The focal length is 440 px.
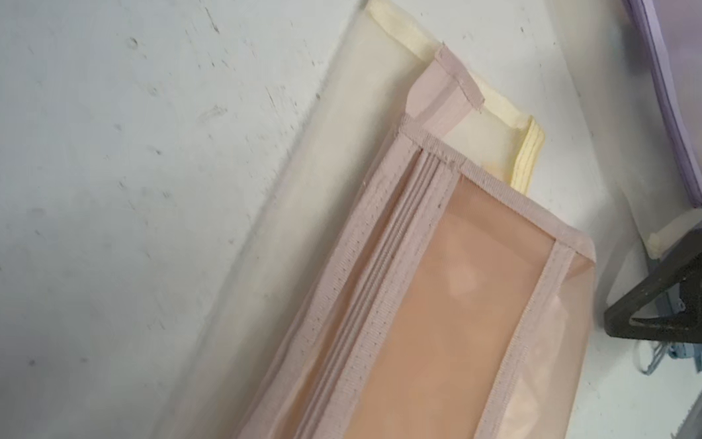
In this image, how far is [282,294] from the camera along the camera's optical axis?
17.3 centimetres

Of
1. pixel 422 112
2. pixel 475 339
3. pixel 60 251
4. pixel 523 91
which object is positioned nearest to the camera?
pixel 60 251

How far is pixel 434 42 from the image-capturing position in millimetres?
230

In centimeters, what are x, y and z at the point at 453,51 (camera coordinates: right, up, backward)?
(5.6, 8.4, -23.5)

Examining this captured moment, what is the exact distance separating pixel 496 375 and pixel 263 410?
0.305ft

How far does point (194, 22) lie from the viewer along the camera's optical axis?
0.566 ft

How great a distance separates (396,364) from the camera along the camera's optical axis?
0.163 metres

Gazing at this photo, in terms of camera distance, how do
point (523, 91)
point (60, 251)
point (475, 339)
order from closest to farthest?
point (60, 251) < point (475, 339) < point (523, 91)

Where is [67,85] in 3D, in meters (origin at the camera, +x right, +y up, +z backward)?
(-0.092, 0.041, -0.149)

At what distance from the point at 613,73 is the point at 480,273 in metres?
0.206

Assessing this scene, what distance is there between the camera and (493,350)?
0.180 meters

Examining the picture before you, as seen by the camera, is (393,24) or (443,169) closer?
(443,169)

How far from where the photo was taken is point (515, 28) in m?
0.266

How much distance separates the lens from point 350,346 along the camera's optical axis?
0.514ft

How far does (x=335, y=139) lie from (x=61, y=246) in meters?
0.107

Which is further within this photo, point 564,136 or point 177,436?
point 564,136

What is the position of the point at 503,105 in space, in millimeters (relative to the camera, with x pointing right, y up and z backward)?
(86, 60, -245)

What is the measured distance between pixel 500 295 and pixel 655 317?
0.157m

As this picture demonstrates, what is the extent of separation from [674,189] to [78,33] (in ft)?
1.180

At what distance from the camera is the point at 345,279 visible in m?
0.168

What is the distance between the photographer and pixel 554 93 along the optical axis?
0.275 metres

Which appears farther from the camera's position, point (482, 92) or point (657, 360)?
point (657, 360)

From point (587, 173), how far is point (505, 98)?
0.266ft
